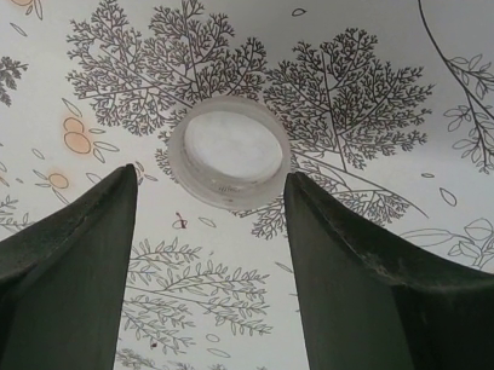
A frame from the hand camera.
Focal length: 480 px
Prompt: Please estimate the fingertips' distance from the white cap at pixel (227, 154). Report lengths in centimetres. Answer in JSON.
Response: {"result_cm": 2.4}

